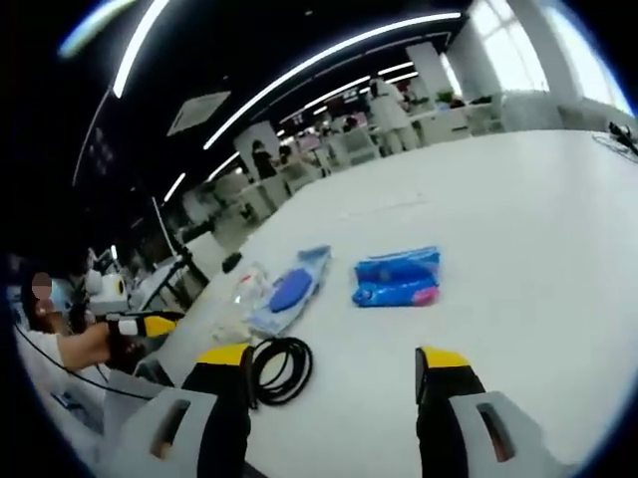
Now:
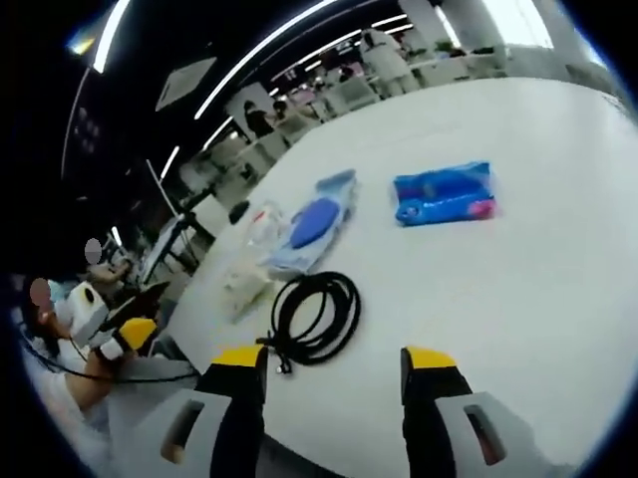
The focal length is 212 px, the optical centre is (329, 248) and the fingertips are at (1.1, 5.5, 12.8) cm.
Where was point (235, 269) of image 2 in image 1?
[222, 323]
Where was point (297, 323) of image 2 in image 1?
[265, 374]
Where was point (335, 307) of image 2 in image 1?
[293, 365]
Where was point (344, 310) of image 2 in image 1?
[300, 368]
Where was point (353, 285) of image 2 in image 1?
[309, 350]
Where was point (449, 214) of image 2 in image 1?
[396, 300]
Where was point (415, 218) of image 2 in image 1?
[368, 301]
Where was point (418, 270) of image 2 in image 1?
[360, 346]
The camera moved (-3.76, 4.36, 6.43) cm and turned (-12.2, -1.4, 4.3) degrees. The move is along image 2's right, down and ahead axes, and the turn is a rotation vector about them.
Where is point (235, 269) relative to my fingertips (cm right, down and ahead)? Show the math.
Match in image 1: (222, 323)
Lens distortion: too large to triangulate
Depth ≈ 27.9 cm
Right of the camera ≈ -13.3 cm
Down from the camera ≈ 2.9 cm
Offset = (right, down, depth) − fingertips = (-13.3, 2.9, 27.9) − (1.1, 5.5, 12.8) = (-14.4, -2.6, 15.1) cm
Is that point where the fingertips would close? no
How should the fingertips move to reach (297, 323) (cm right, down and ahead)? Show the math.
Match in image 1: (265, 374)
Lens distortion: too large to triangulate
Depth ≈ 23.7 cm
Right of the camera ≈ -3.7 cm
Down from the camera ≈ 8.8 cm
Offset = (right, down, depth) − fingertips = (-3.7, 8.8, 23.7) − (1.1, 5.5, 12.8) = (-4.8, 3.3, 10.9) cm
Is that point where the fingertips would close? no
